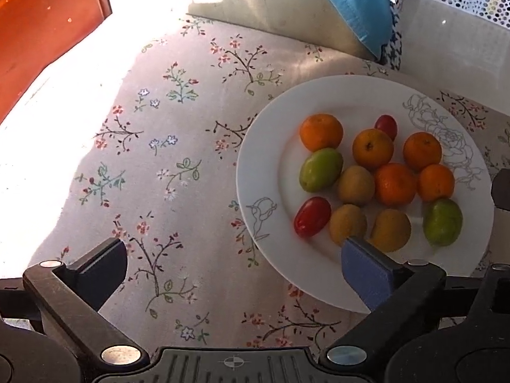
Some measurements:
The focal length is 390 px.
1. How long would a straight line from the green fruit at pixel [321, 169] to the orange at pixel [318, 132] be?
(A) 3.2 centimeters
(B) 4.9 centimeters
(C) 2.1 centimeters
(A) 3.2 centimeters
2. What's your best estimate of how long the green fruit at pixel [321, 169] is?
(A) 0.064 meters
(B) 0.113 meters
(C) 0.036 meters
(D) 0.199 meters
(C) 0.036 meters
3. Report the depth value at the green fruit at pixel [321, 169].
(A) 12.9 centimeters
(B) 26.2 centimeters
(B) 26.2 centimeters
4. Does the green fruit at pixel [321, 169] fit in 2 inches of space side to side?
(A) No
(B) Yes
(B) Yes
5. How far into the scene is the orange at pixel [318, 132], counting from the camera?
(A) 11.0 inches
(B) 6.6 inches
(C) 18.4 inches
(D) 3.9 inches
(A) 11.0 inches
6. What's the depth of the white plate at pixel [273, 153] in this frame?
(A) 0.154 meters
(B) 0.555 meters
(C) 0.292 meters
(C) 0.292 meters
